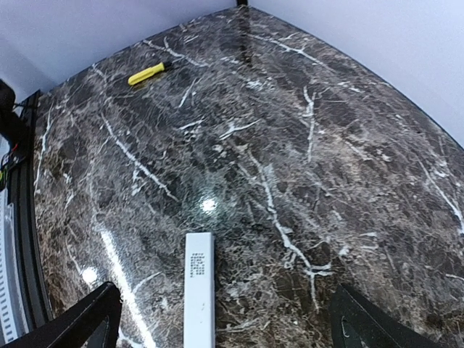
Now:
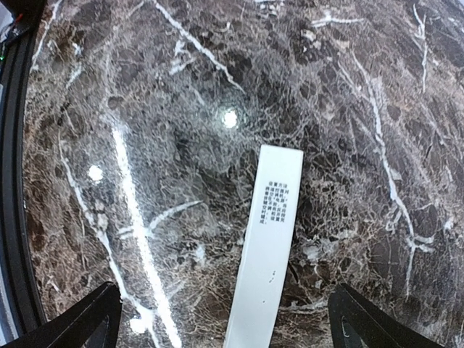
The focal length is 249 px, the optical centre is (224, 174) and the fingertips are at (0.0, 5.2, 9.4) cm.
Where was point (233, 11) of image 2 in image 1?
[167, 140]
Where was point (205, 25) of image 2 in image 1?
[150, 156]
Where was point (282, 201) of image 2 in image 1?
[201, 263]
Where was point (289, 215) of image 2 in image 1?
[207, 270]
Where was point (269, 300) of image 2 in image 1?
[204, 321]
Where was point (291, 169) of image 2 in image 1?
[204, 244]
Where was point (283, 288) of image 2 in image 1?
[217, 317]
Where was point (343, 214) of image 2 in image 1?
[250, 264]
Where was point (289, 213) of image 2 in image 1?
[206, 269]
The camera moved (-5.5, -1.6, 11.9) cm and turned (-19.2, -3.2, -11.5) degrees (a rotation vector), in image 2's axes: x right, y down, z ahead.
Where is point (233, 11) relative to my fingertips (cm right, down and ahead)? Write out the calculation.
In image 1: (167, 140)
Lens distortion: too large to triangulate
Estimated depth ≈ 22.9 cm
Right of the camera ≈ 1.0 cm
Down from the camera ≈ -17.6 cm
From the fingertips = (right, down, depth) - fingertips = (1.0, -17.6, 22.9) - (0.0, 5.2, 9.4) = (1.0, -22.8, 13.5) cm
Between the fingers? no
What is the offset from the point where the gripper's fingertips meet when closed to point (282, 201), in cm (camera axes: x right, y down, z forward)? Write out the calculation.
In image 1: (201, 263)
Lens distortion: small
Corrected for the turn = (201, 263) rotated by (19.2, 3.2, 11.5) degrees = (208, 172)
Disparity in x = 208 - 282 = -74 px
Pixels from centre = 208 - 224 = -16 px
Depth = (focal length · move right - pixels from centre · move ahead) / disparity = (249 · (-5.5) - (-16) · 11.9) / (-74) = (-1369.5 - (-190.4)) / (-74) = -1179.1 / (-74) = 15.9 cm
Right of the camera = (x - centre x) · depth / focal length = (282 - 224) · 15.9 / 249 = 3.7 cm
Down from the camera = (y - centre y) · depth / focal length = (201 - 174) · 15.9 / 249 = 1.7 cm
From the fingertips = (right, down, depth) - fingertips = (3.7, 1.7, 15.9) - (0.0, 5.2, 9.4) = (3.7, -3.5, 6.5) cm
Between the fingers? no
